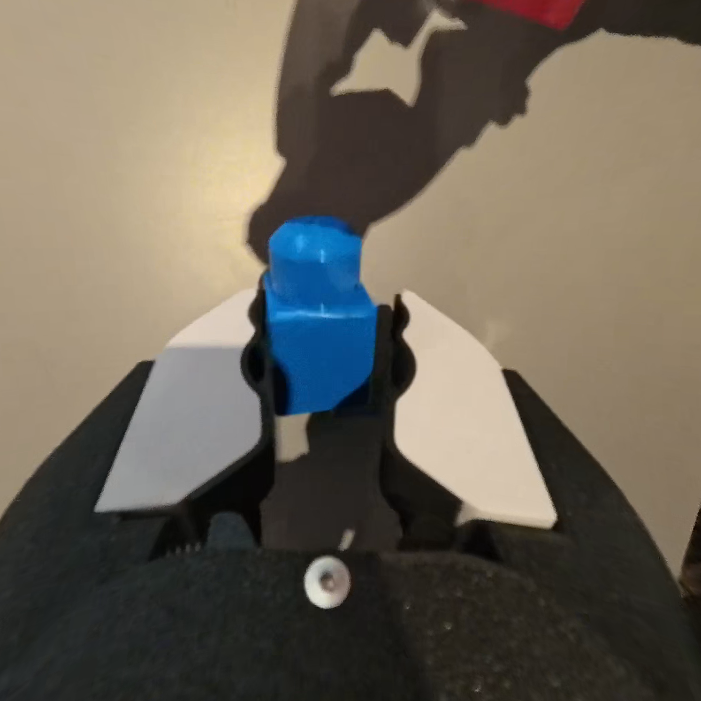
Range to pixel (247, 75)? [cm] 13.1 centimetres
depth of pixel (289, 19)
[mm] 133 millimetres
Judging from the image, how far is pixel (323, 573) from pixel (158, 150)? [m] 0.140 metres
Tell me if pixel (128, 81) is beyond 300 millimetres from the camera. no
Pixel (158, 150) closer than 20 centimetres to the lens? yes
